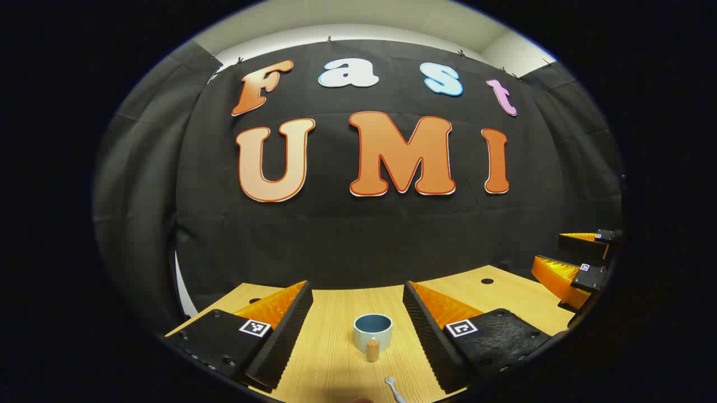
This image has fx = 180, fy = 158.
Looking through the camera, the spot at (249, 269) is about 62.7 centimeters away.
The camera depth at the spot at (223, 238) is 62.7 centimeters.
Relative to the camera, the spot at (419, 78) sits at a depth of 54.1 centimeters.
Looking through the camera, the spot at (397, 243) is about 63.2 centimeters away.
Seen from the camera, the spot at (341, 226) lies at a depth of 62.8 centimeters.
